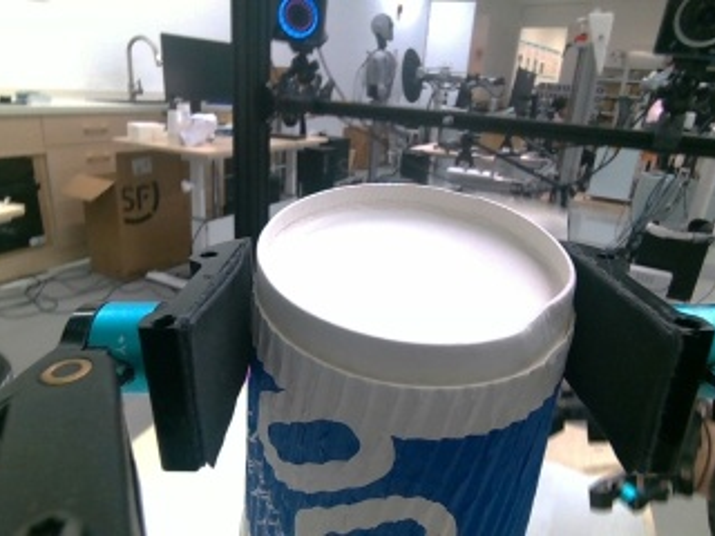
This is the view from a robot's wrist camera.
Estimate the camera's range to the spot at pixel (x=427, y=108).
Roughly 114 cm
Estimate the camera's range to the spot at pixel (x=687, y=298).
Roughly 261 cm
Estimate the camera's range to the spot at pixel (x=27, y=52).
Roughly 259 cm
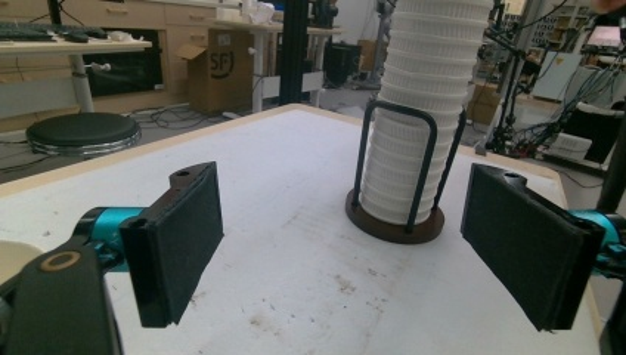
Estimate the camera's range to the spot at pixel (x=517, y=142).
Roughly 257 cm
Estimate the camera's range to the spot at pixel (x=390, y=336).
Roughly 22 cm
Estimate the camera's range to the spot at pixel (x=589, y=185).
Roughly 217 cm
